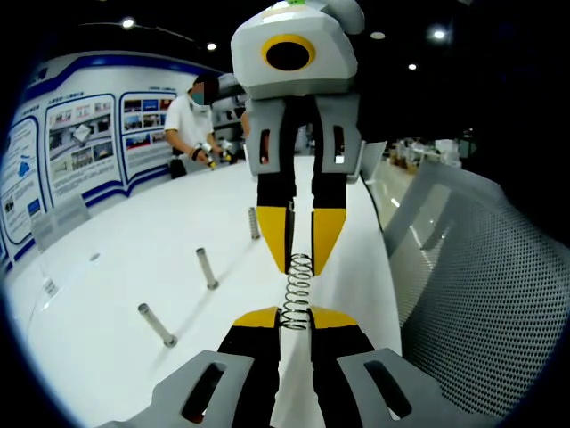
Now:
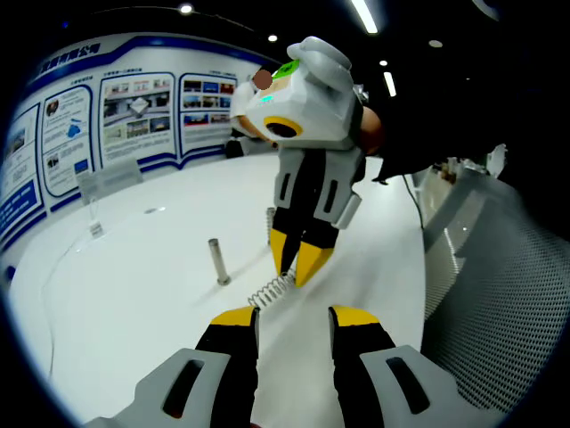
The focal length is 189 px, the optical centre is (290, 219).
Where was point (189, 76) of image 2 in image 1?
[129, 95]
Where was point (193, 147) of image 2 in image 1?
[138, 171]
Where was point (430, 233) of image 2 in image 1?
[392, 235]
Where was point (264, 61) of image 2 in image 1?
[202, 70]
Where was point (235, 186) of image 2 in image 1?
[175, 213]
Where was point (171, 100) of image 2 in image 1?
[112, 123]
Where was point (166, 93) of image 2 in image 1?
[107, 116]
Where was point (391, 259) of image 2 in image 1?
[353, 278]
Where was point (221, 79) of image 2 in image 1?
[160, 95]
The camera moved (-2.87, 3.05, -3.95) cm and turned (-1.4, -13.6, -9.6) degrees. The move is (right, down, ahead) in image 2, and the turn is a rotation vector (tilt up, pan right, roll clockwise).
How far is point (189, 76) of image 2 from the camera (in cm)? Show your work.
Match in image 1: (129, 95)
Lens distortion: too large to triangulate
Depth ≈ 155.1 cm
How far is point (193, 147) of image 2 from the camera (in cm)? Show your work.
Match in image 1: (138, 171)
Lens distortion: too large to triangulate
Depth ≈ 201.1 cm
